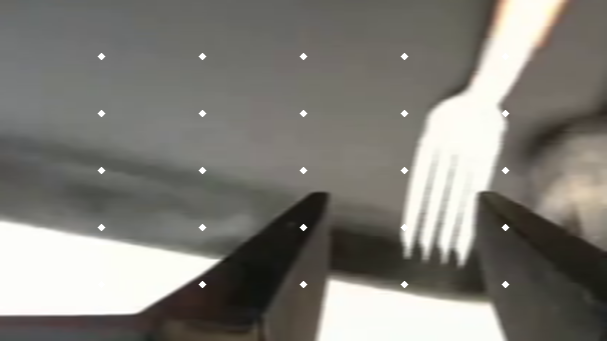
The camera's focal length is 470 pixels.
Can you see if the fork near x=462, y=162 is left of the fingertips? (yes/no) no
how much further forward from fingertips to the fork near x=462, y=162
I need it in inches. about 2.1 inches
